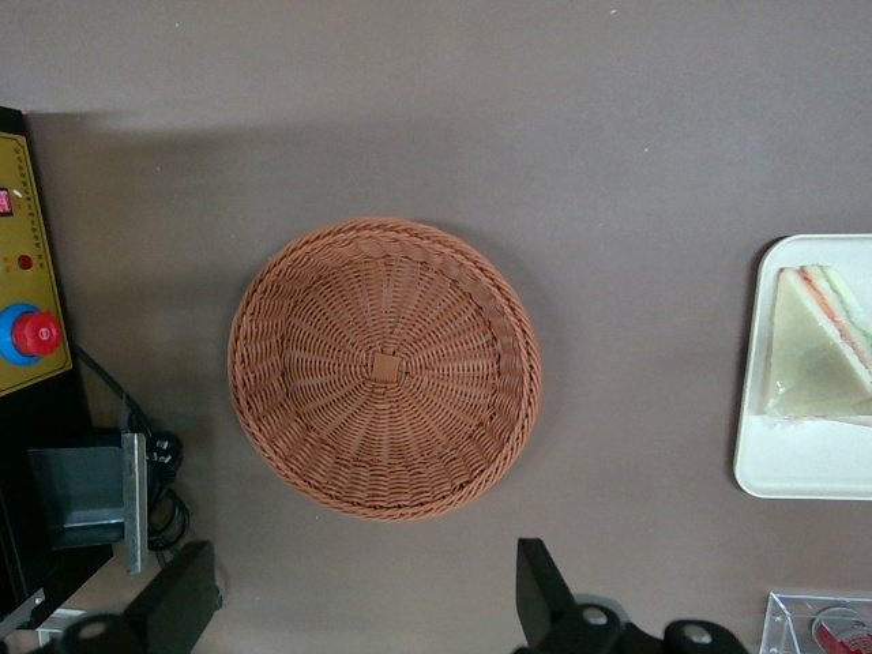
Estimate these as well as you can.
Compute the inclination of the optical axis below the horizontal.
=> About 77°
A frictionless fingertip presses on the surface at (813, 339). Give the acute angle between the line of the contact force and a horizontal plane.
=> About 70°
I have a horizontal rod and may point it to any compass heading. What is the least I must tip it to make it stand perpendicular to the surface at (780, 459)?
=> About 89°
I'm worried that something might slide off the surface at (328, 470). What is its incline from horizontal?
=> About 46°
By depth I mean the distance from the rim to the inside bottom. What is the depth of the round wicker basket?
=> About 4.5 centimetres
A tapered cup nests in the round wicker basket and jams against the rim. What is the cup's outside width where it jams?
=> About 27.3 centimetres
